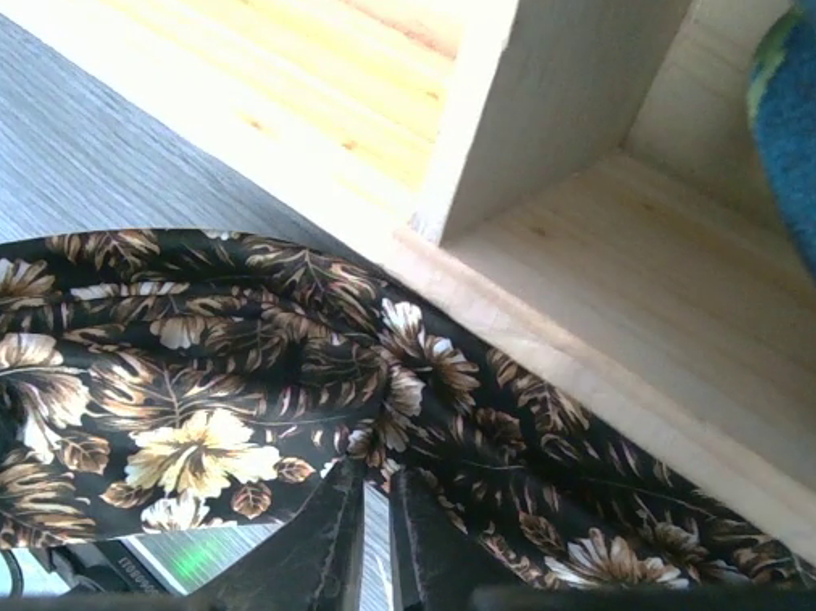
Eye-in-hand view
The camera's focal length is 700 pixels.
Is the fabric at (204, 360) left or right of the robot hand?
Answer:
left
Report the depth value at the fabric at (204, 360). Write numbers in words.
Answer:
thirteen centimetres
